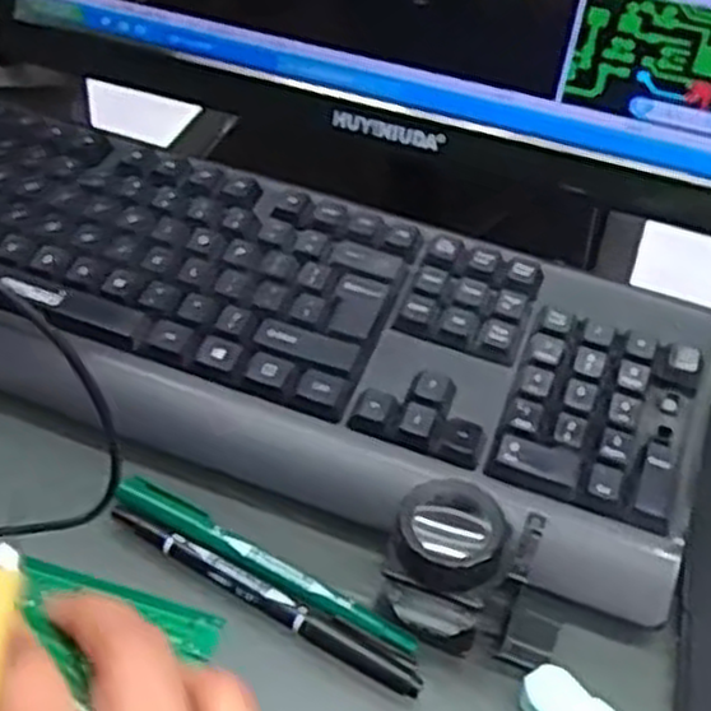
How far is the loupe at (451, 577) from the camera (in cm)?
37.6
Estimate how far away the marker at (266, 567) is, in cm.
39.6
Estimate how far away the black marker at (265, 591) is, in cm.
38.9
